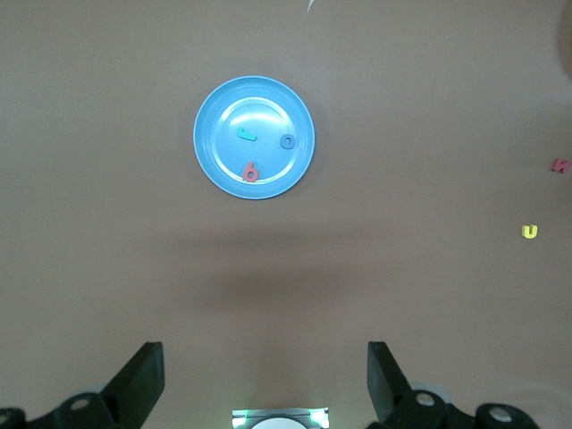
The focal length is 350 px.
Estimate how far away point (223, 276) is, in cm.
63.4
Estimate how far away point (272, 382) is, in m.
0.680
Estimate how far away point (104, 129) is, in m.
0.575
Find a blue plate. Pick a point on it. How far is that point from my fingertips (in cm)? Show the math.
Where the fingertips would meet: at (267, 349), depth ≈ 16.4 cm
Blue plate: at (255, 138), depth ≈ 58.0 cm
Ahead = object depth - fingertip depth = 58.0 - 16.4 = 41.6 cm
Right of the fingertips ≈ -4.6 cm
Down from the fingertips ≈ -19.7 cm
Total distance = √(ahead² + right² + down²) = √(41.6² + (-4.6)² + (-19.7)²) = 46.3 cm
